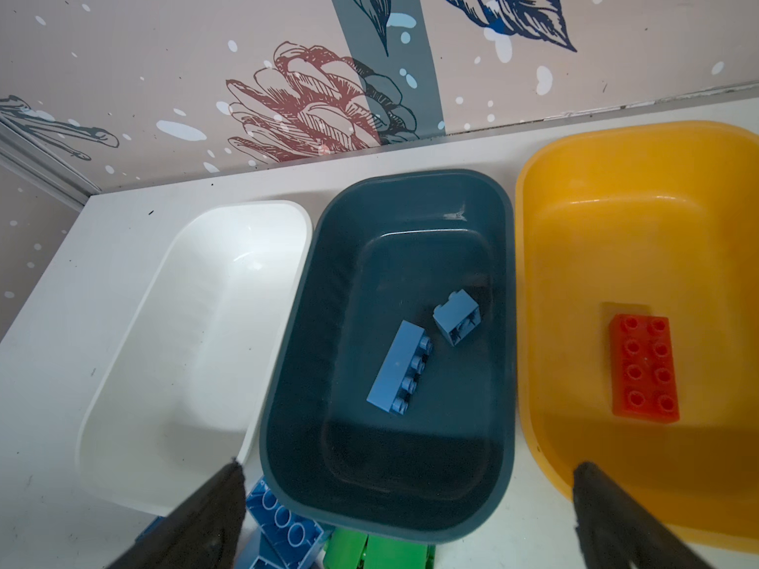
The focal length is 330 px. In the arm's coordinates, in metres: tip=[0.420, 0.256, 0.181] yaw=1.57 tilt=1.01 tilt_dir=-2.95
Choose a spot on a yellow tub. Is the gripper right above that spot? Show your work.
Yellow tub: at (668, 222)
Going straight down, the gripper lands at: (472, 483)
Offset right in the image ≈ 0.178 m
Offset up in the image ≈ 0.176 m
Image right, in the arm's axes = (cos(yaw), sin(yaw)) = (cos(1.57), sin(1.57)) = (0.001, 1.000)
Image up, in the arm's axes = (-sin(yaw), cos(yaw)) = (-1.000, 0.001)
Move = offset right × image right + offset up × image up = 0.178 × (0.001, 1.000) + 0.176 × (-1.000, 0.001) = (-0.176, 0.178) m
Target = tip + move = (0.420, 0.256) + (-0.176, 0.178) = (0.244, 0.434) m
Distance to move = √((-0.176)² + 0.178²) = 0.250 m
Lined up (within 0.02 m)? 0.250 ≥ 0.02, so no
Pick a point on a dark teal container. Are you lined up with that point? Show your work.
Dark teal container: at (412, 238)
Going straight down, the gripper lands at: (472, 483)
Offset right in the image ≈ -0.039 m
Offset up in the image ≈ 0.201 m
Image right, in the arm's axes = (cos(yaw), sin(yaw)) = (cos(1.57), sin(1.57)) = (0.001, 1.000)
Image up, in the arm's axes = (-sin(yaw), cos(yaw)) = (-1.000, 0.001)
Move = offset right × image right + offset up × image up = -0.039 × (0.001, 1.000) + 0.201 × (-1.000, 0.001) = (-0.201, -0.039) m
Target = tip + move = (0.420, 0.256) + (-0.201, -0.039) = (0.219, 0.217) m
Distance to move = √((-0.201)² + (-0.039)²) = 0.205 m
Lined up (within 0.02 m)? 0.205 ≥ 0.02, so no
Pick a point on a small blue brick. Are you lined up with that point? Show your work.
Small blue brick: at (396, 382)
Going straight down, the gripper lands at: (472, 483)
Offset right in the image ≈ -0.046 m
Offset up in the image ≈ 0.062 m
Image right, in the arm's axes = (cos(yaw), sin(yaw)) = (cos(1.57), sin(1.57)) = (0.001, 1.000)
Image up, in the arm's axes = (-sin(yaw), cos(yaw)) = (-1.000, 0.001)
Move = offset right × image right + offset up × image up = -0.046 × (0.001, 1.000) + 0.062 × (-1.000, 0.001) = (-0.062, -0.046) m
Target = tip + move = (0.420, 0.256) + (-0.062, -0.046) = (0.358, 0.210) m
Distance to move = √((-0.062)² + (-0.046)²) = 0.077 m
Lined up (within 0.02 m)? 0.077 ≥ 0.02, so no
